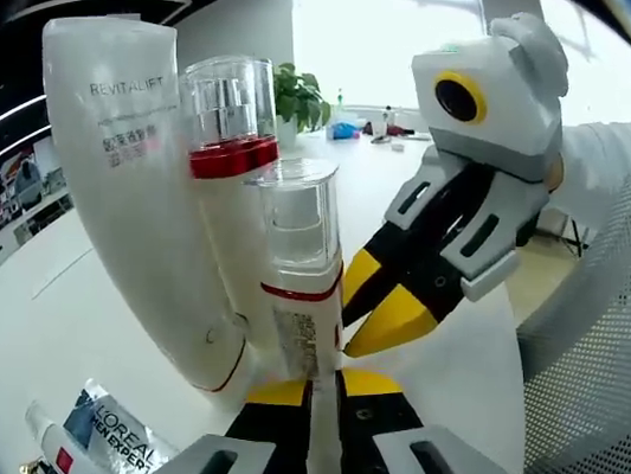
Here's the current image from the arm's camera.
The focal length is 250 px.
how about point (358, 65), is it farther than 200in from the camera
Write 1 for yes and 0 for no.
0
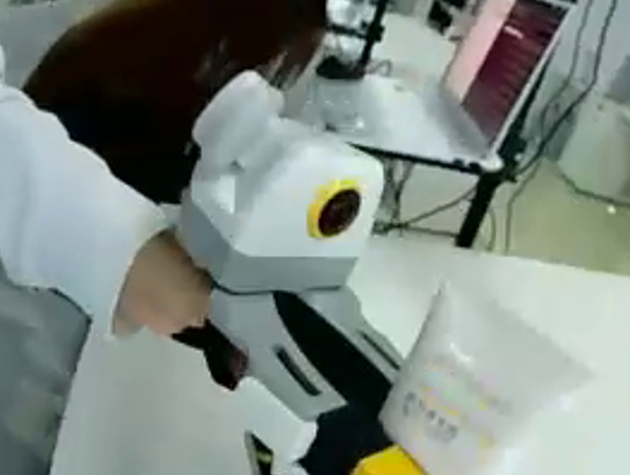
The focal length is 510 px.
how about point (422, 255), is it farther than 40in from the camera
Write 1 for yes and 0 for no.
0
